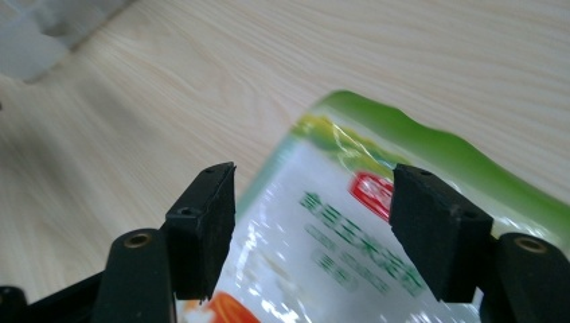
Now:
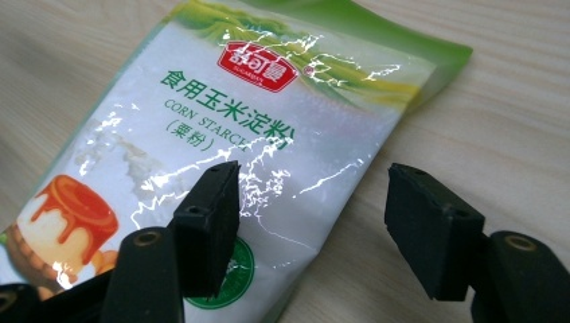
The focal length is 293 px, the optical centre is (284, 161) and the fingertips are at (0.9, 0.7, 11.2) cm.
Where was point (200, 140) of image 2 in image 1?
[345, 279]
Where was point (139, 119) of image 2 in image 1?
[285, 242]
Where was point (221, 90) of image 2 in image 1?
[355, 222]
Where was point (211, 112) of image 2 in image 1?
[349, 246]
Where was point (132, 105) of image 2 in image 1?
[277, 225]
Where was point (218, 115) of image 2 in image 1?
[356, 250]
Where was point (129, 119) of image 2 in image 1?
[276, 241]
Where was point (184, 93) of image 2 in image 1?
[322, 220]
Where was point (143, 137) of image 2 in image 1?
[292, 265]
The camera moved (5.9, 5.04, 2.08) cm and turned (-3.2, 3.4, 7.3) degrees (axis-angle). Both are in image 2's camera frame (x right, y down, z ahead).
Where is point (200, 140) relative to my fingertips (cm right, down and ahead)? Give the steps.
Match in image 1: (345, 279)
Lens distortion: small
Without the rotation = (345, 279) rotated by (3.2, -3.4, -7.3) degrees = (339, 252)
Shift in x = 339 − 200 = 139 px
Pixels from centre = 339 − 284 = 55 px
Depth = (focal length × move right − pixels from centre × move ahead) / shift = (293 × 5.9 − 55 × 2.08) / 139 = (1728.7 − 114.4) / 139 = 1614.3 / 139 = 11.6 cm
Right of the camera = (x − centre x) × depth / focal length = (200 − 284) × 11.6 / 293 = -3.3 cm
Down from the camera = (y − centre y) × depth / focal length = (140 − 161) × 11.6 / 293 = -0.8 cm
Offset = (right, down, depth) − fingertips = (-3.3, -0.8, 11.6) − (0.9, 0.7, 11.2) = (-4.2, -1.5, 0.4) cm
Between the fingers? maybe
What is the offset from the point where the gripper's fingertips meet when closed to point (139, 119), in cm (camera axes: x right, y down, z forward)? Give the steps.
Match in image 1: (285, 242)
Lens distortion: small
Without the rotation = (285, 242) rotated by (3.2, -3.4, -7.3) degrees = (277, 225)
Shift in x = 277 − 139 = 138 px
Pixels from centre = 277 − 284 = -7 px
Depth = (focal length × move right − pixels from centre × move ahead) / shift = (293 × 5.9 − (-7) × 2.08) / 138 = (1728.7 − (-14.56)) / 138 = 1743.26 / 138 = 12.6 cm
Right of the camera = (x − centre x) × depth / focal length = (139 − 284) × 12.6 / 293 = -6.2 cm
Down from the camera = (y − centre y) × depth / focal length = (119 − 161) × 12.6 / 293 = -1.8 cm
Offset = (right, down, depth) − fingertips = (-6.2, -1.8, 12.6) − (0.9, 0.7, 11.2) = (-7.1, -2.5, 1.4) cm
Between the fingers? no
